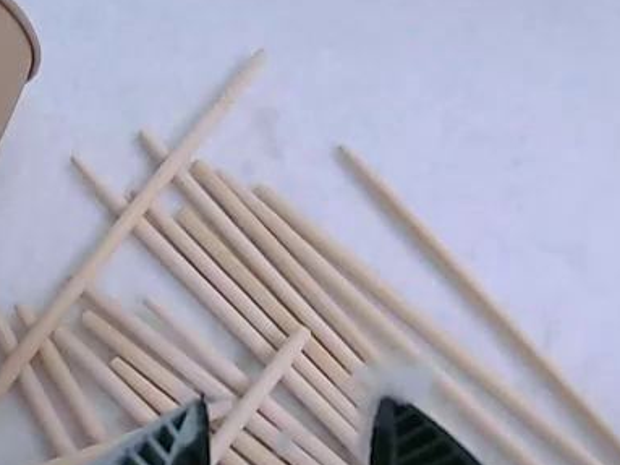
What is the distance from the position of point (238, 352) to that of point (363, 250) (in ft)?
0.17

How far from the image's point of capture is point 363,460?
19.8 centimetres

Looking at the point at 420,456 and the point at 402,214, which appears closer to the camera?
the point at 420,456

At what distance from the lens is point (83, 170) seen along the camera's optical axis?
0.702ft

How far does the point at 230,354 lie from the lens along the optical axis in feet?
0.67

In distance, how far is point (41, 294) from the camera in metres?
0.20

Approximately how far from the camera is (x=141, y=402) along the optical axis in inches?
7.37

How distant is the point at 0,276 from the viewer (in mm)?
199

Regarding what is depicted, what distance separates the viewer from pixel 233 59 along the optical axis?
0.789 ft

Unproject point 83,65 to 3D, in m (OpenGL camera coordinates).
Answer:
(-0.071, 0.052, -0.228)

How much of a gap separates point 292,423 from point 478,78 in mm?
134

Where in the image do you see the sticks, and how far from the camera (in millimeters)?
(267, 326), 207 millimeters

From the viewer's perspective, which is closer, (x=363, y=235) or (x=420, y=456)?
(x=420, y=456)

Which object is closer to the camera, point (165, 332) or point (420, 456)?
point (420, 456)

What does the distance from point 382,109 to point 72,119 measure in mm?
99

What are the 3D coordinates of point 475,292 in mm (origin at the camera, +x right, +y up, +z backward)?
(49, -18, -226)

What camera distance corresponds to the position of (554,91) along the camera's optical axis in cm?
26.2

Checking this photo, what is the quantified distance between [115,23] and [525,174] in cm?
14.1
